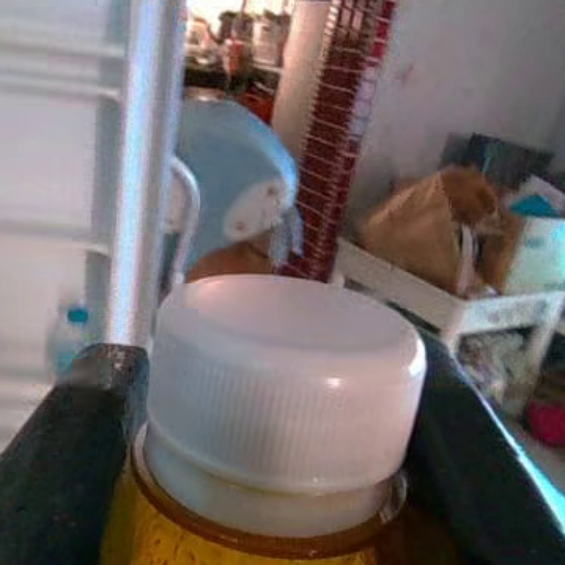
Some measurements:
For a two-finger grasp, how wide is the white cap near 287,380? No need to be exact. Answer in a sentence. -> The estimated width of the white cap near 287,380 is 1 in.
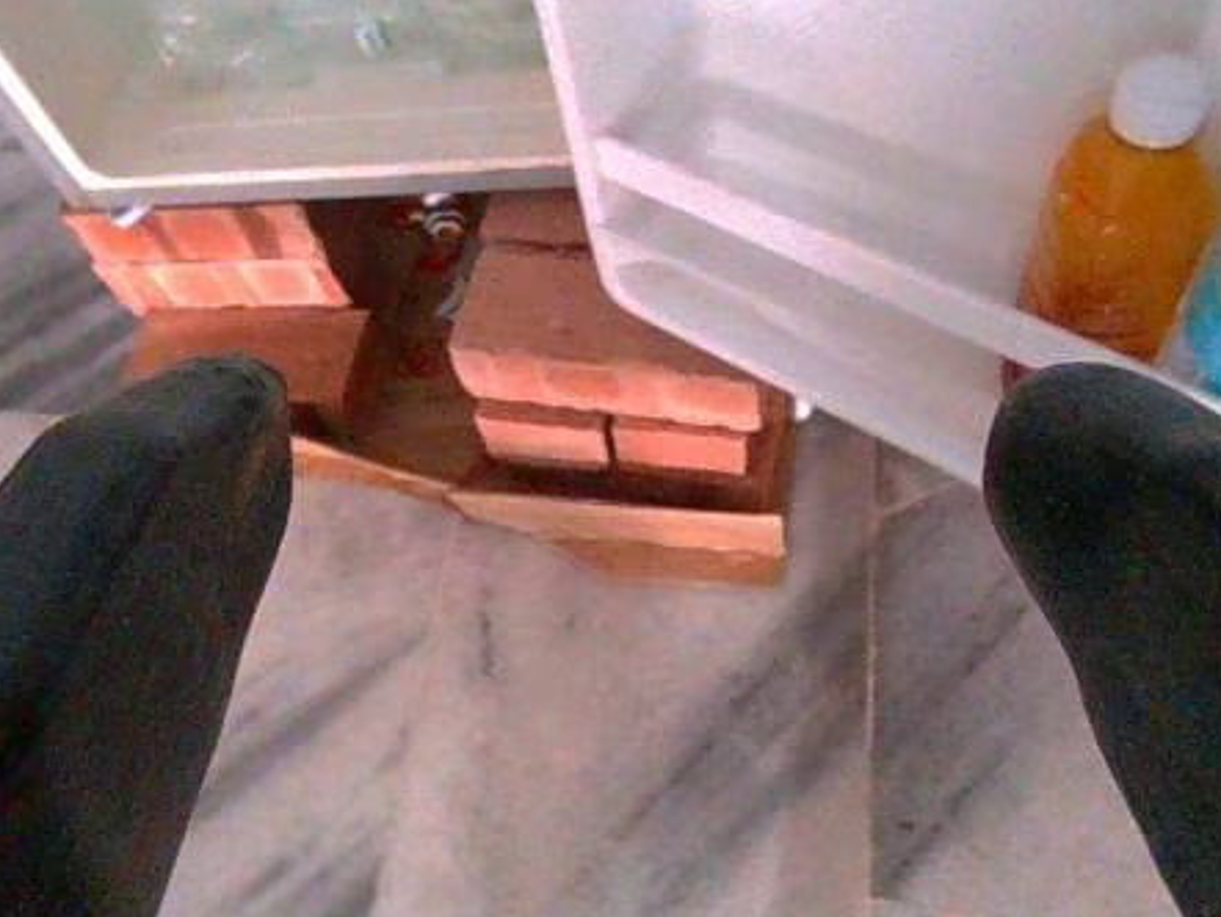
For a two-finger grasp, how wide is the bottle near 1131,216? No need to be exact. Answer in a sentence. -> The estimated width of the bottle near 1131,216 is 2 in.
